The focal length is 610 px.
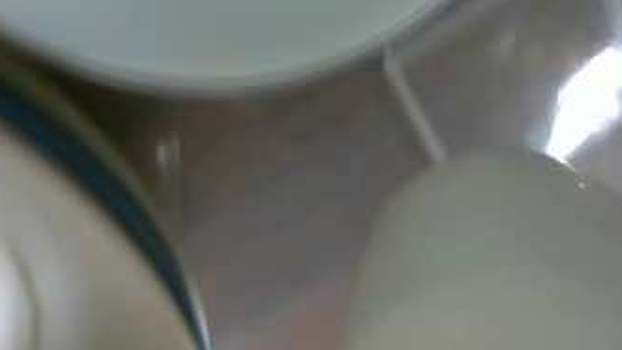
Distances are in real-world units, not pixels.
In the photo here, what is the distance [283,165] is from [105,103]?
0.182 feet

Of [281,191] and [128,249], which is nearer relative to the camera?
[128,249]

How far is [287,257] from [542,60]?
107 millimetres

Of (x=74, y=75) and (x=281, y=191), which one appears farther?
(x=281, y=191)

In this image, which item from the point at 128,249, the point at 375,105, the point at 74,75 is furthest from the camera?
the point at 375,105

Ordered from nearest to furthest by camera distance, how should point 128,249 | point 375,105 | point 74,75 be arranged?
point 128,249 → point 74,75 → point 375,105

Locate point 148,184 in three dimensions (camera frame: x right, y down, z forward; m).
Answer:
(-0.049, 0.003, 0.186)

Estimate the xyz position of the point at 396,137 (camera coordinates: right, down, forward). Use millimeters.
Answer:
(28, -12, 197)

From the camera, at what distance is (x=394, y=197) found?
0.199 metres

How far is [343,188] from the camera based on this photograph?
0.202 meters

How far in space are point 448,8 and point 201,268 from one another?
4.51 inches

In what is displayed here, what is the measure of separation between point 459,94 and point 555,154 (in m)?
0.047

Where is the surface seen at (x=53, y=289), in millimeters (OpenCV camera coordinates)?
(-68, 30, 164)

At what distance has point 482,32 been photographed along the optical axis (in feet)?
0.612

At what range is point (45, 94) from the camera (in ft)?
0.550

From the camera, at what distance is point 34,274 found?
0.536 ft

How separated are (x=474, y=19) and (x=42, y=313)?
151mm

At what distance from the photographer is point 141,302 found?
0.141m

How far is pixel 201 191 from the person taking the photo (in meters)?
0.191

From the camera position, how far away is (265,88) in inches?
7.09

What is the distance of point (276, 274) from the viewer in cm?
21.2

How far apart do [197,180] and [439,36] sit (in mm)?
86
